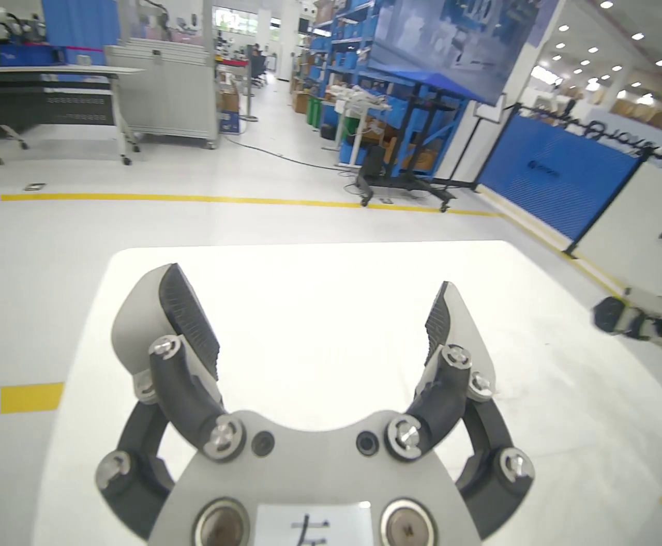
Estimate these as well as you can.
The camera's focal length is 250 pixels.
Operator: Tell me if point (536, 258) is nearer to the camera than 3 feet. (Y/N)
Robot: N
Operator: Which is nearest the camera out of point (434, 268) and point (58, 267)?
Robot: Point (434, 268).
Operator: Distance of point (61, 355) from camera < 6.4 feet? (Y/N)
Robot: Y
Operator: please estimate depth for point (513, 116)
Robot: Point (513, 116) sits about 9.3 feet away.
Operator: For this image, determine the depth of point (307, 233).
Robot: 6.0 feet.
